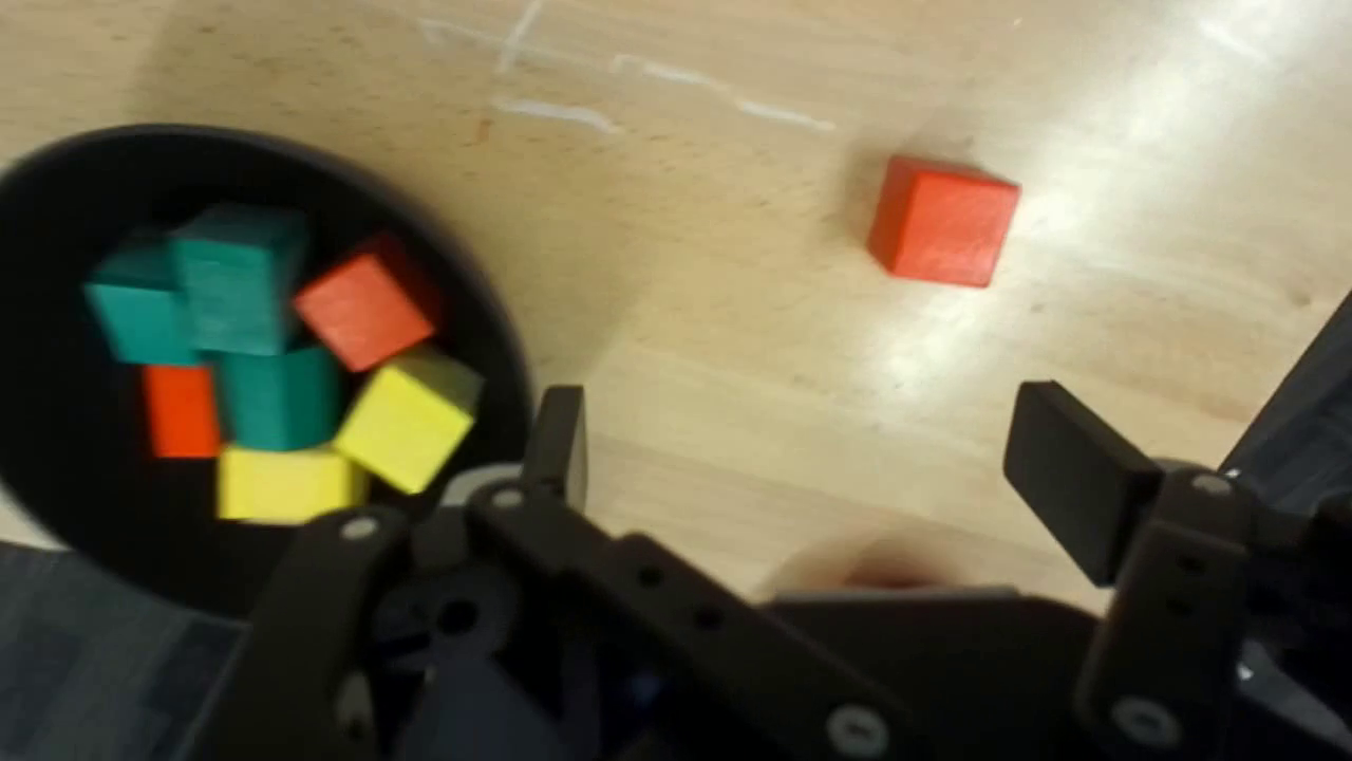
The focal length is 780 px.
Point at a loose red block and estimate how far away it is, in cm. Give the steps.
Location: (941, 228)
Edge pixels: (877, 208), (1005, 239)
Size in the image = √((1005 - 877)² + (239 - 208)²) = 132 px
Actual size ≈ 4.5 cm
Depth = focal length × actual size / size in the image = 780 × 4.5 / 132 = 26.6 cm
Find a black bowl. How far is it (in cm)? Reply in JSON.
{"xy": [137, 508], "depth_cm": 27.7}
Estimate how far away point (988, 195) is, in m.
0.257
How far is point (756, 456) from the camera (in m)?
0.329
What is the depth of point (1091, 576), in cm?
13.4
